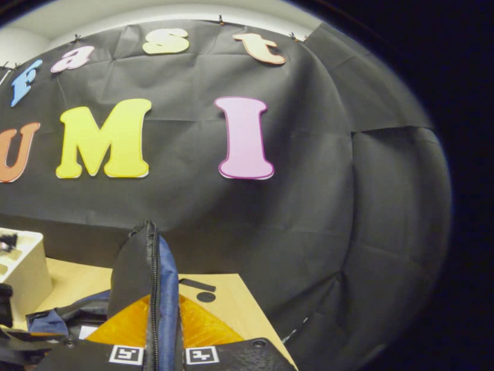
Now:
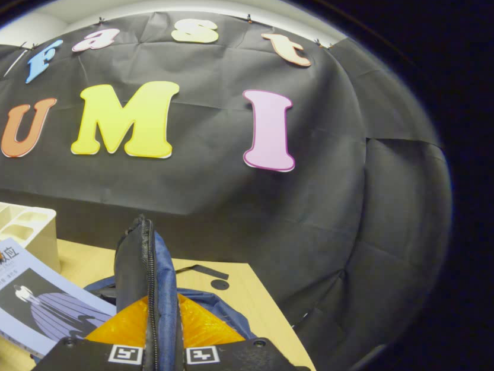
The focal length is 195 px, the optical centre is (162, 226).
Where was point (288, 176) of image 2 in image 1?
[269, 183]
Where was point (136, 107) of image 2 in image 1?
[111, 128]
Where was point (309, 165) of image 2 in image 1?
[292, 169]
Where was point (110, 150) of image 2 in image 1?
[91, 172]
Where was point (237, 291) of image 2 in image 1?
[224, 302]
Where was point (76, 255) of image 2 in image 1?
[67, 274]
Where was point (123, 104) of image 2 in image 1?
[100, 125]
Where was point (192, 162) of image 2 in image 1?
[169, 179]
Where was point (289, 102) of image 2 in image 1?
[264, 106]
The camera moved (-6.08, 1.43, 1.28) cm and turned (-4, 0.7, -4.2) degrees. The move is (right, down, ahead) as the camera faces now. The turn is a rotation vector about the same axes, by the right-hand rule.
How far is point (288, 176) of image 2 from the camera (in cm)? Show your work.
Same point in image 1: (269, 183)
Lens distortion: too large to triangulate
Depth by eye ~ 48.9 cm
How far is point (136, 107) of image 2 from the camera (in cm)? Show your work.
Same point in image 1: (111, 128)
Lens distortion: too large to triangulate
Depth by eye ~ 51.9 cm
